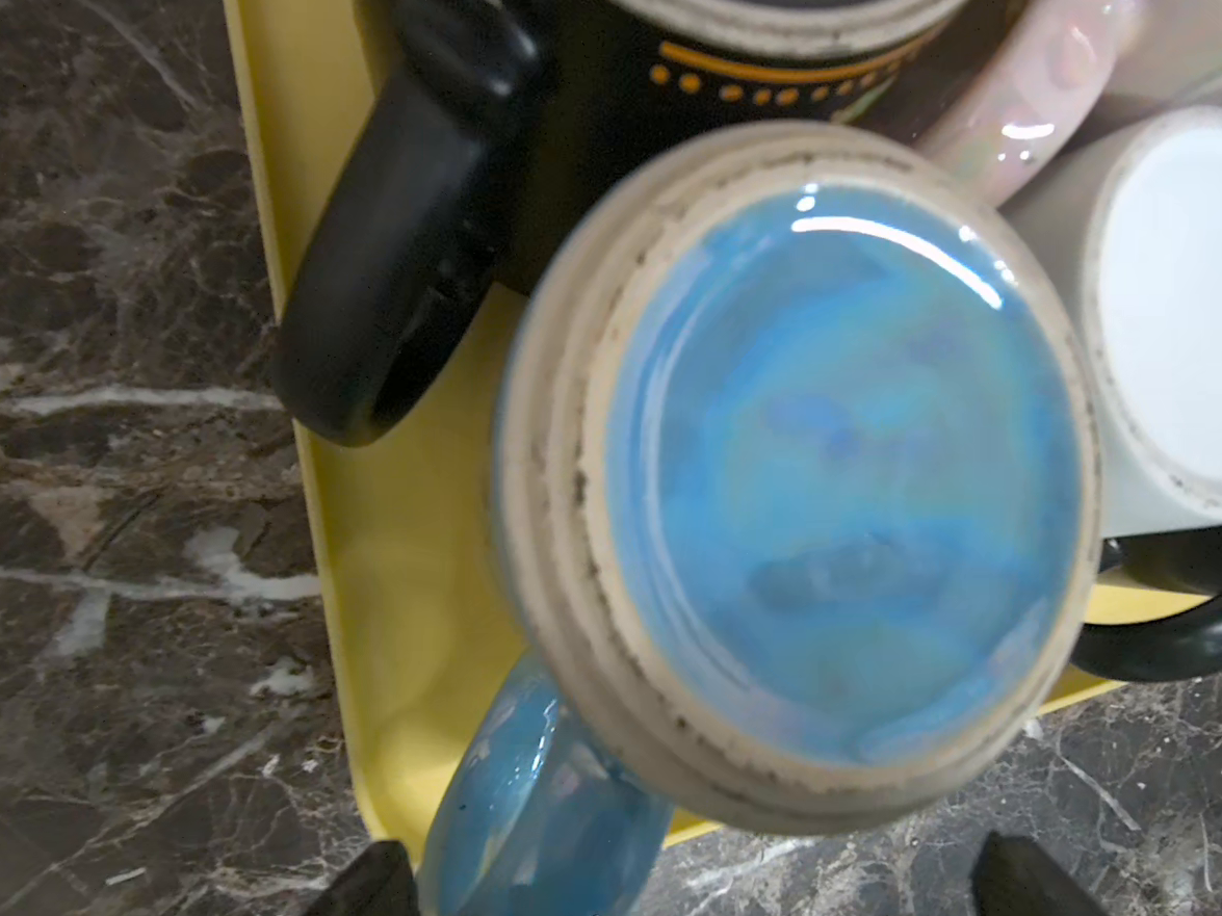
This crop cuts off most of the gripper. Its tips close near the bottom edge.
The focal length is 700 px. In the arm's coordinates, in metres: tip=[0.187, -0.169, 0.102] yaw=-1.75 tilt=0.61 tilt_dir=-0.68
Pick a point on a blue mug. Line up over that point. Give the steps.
Blue mug: at (822, 533)
Spot straight below the gripper: (574, 717)
Offset right in the image ≈ 0.011 m
Offset up in the image ≈ 0.046 m
Image right, in the arm's axes = (cos(yaw), sin(yaw)) = (cos(-1.75), sin(-1.75)) = (-0.178, -0.984)
Image up, in the arm's axes = (-sin(yaw), cos(yaw)) = (0.984, -0.178)
Move = offset right × image right + offset up × image up = 0.011 × (-0.178, -0.984) + 0.046 × (0.984, -0.178) = (0.043, -0.019) m
New position = tip + move = (0.187, -0.169) + (0.043, -0.019) = (0.230, -0.188) m
Length of the move = √(0.043² + (-0.019)²) = 0.047 m
Lined up before the move (within 0.02 m)? 0.047 ≥ 0.02, so no
